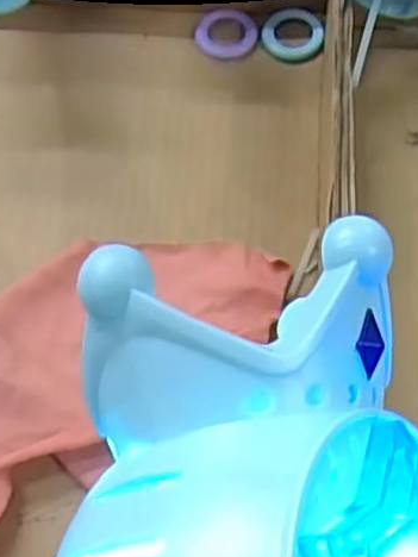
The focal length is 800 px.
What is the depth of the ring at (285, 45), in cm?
48.7
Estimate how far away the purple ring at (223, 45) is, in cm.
49.0
